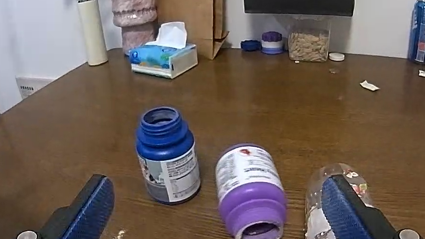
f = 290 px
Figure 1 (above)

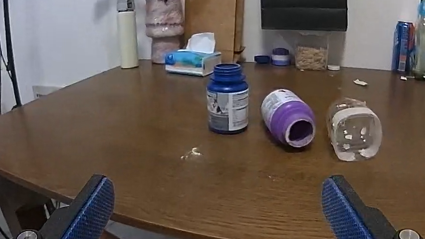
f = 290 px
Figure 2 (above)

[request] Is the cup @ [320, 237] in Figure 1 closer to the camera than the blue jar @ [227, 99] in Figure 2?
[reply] yes
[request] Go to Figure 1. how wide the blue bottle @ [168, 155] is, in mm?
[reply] ~59 mm
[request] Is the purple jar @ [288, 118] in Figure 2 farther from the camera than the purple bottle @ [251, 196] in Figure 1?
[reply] yes
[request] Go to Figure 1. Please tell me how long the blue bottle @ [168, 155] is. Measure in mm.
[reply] ~106 mm
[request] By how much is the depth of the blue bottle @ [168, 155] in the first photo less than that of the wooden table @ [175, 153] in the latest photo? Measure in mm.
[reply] 105 mm
